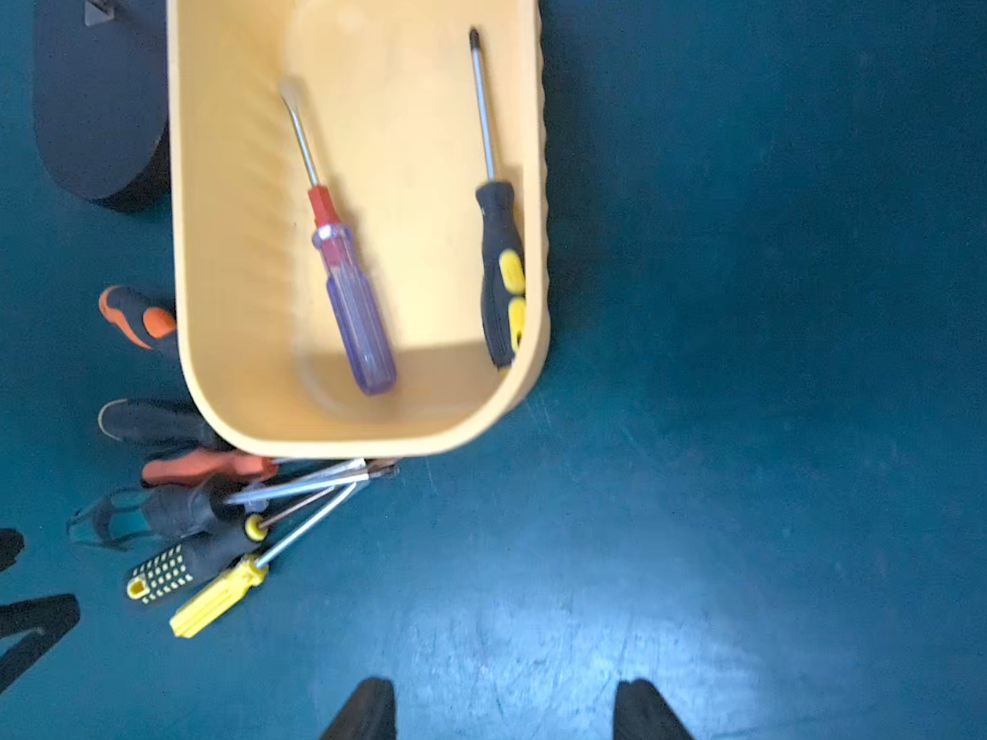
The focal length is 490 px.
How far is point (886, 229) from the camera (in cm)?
19.9
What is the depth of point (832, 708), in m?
0.204
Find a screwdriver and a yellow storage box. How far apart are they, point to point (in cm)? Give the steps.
Screwdriver: at (349, 288), depth ~ 25.0 cm
Yellow storage box: at (378, 56), depth ~ 26.3 cm
Difference in the image plane ~ 12.0 cm
Depth difference = 26.3 - 25.0 = 1.3 cm
Total distance = sqrt(difference in the image plane**2 + depth difference**2) = sqrt(12.0**2 + 1.3**2) = 12.1 cm
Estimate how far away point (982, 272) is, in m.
0.190
